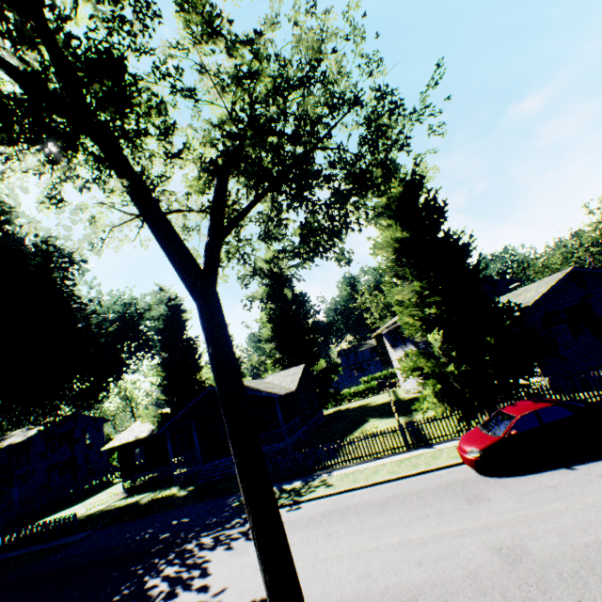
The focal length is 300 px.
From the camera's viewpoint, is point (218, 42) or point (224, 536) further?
point (224, 536)

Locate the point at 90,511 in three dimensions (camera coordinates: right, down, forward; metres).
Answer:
(-17.67, 17.67, 25.30)

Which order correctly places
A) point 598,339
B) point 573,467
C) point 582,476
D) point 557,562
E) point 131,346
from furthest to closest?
point 131,346
point 598,339
point 573,467
point 582,476
point 557,562

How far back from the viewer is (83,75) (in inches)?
254

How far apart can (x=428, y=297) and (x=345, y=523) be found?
1108 cm

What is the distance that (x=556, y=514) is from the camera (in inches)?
291

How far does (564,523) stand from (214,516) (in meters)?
13.8

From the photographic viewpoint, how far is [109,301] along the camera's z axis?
98.9ft

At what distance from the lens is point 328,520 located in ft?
35.0

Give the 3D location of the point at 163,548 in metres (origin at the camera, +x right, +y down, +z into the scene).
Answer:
(-5.80, 10.43, 12.66)

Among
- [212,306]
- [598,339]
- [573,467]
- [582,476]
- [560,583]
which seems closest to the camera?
[212,306]

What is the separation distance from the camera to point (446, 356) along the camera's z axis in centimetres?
1479

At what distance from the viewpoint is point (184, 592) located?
9.00m

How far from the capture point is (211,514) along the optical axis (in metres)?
15.1

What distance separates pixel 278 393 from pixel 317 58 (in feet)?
67.6

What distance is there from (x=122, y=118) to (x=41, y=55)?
321 centimetres

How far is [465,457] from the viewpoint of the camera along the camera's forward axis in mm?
10930

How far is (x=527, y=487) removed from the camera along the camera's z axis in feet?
29.1

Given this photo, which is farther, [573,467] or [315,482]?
[315,482]

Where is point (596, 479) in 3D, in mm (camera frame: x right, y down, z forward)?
(8116, 4890, 8258)

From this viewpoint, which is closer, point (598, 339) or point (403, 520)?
point (403, 520)

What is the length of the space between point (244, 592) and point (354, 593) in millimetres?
3265

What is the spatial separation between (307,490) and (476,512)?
779 centimetres
